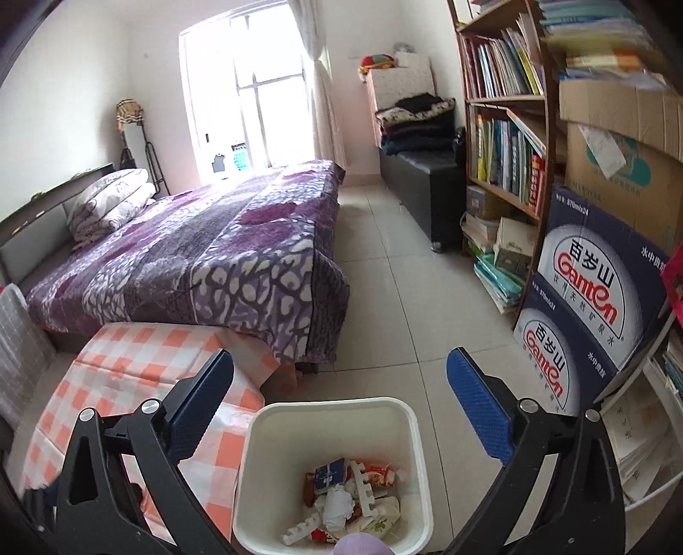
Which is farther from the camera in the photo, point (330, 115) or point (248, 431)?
point (330, 115)

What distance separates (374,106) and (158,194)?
2372mm

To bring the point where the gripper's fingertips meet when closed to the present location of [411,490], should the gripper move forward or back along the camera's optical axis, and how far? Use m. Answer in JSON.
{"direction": "forward", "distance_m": 0.131}

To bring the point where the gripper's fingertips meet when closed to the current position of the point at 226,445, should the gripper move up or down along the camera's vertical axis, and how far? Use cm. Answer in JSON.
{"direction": "down", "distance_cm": 18.7}

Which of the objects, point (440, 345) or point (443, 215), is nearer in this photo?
point (440, 345)

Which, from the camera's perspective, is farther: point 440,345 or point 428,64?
point 428,64

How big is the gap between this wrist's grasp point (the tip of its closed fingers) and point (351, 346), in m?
0.653

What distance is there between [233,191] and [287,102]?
145.7cm

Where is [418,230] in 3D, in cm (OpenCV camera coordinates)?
(42.2, -26.5, 138.2)

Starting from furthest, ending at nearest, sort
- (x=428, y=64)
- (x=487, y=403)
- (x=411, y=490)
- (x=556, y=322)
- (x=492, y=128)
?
(x=428, y=64), (x=492, y=128), (x=556, y=322), (x=411, y=490), (x=487, y=403)

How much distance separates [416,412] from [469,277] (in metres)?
0.616

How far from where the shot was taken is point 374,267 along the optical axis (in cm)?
112.0

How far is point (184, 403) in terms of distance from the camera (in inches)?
2.74

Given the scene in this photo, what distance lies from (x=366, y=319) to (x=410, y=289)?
0.224 metres

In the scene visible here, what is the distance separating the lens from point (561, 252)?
0.437 meters

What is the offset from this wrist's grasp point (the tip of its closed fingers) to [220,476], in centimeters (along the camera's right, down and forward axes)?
(-15.3, 21.2, 10.7)

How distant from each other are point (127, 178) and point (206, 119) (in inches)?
45.64

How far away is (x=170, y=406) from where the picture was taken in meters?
0.066

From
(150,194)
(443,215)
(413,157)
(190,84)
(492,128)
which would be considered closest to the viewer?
(492,128)

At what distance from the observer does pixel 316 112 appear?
194.6 centimetres

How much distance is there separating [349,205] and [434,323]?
129.5cm

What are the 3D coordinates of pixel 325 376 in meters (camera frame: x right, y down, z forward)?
(-0.042, 0.262, 0.675)

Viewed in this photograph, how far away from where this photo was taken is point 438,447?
1.519 ft

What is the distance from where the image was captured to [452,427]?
1.622 feet

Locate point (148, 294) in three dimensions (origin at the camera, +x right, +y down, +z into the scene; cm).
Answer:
(-48.4, 3.9, 52.9)

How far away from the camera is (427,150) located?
1358mm

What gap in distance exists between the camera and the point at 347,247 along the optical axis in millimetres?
1304
